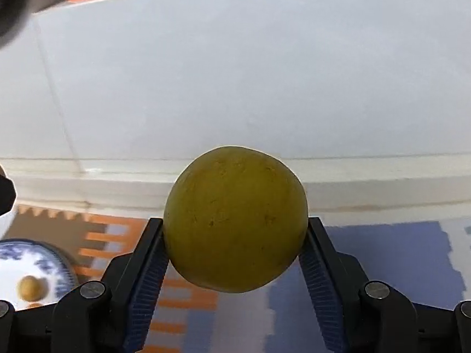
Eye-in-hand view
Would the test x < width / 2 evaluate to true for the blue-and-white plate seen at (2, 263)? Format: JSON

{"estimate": "yes"}

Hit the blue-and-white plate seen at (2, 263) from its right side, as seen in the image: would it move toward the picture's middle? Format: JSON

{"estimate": "no"}

